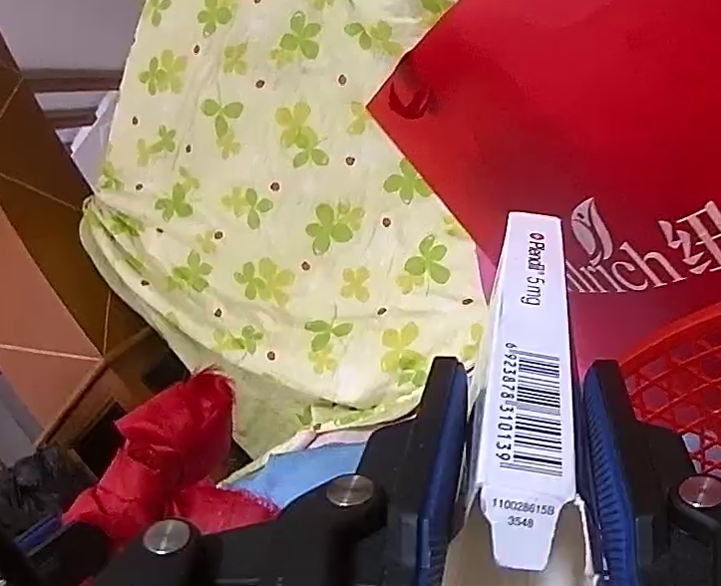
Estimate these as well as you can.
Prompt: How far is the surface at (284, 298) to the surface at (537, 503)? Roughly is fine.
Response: Around 4 feet.

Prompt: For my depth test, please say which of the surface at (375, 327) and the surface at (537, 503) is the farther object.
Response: The surface at (375, 327).

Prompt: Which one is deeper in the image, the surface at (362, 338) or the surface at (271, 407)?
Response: The surface at (271, 407).

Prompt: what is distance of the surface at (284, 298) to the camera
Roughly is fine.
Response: Around 4 feet.

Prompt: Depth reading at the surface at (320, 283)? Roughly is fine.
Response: Around 4 feet.

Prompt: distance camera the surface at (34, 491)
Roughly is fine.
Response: Around 4 feet.

